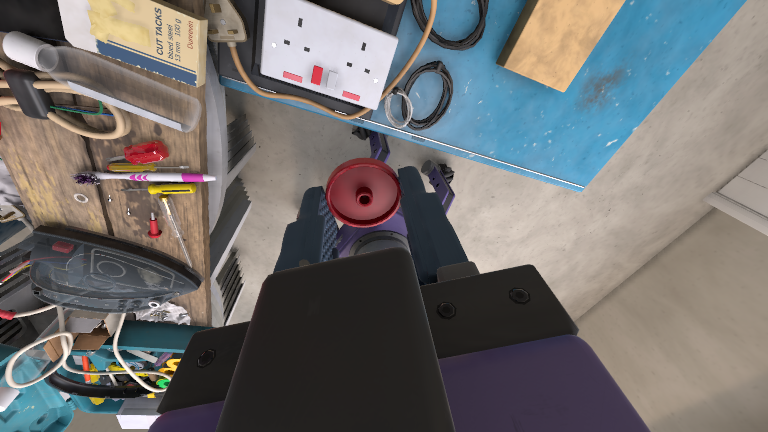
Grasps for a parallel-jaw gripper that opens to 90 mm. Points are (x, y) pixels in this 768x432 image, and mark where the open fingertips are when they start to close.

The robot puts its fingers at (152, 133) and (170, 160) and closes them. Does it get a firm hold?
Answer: Yes

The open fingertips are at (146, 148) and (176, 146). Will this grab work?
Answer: No

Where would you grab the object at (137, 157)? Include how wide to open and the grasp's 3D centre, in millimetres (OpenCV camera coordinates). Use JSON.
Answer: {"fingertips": [[137, 133], [160, 165]], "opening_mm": 45, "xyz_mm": [-309, -87, 365]}

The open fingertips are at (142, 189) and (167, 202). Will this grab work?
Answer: No

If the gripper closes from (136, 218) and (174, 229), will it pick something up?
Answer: No

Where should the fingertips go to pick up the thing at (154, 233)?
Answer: [[143, 218], [168, 228]]

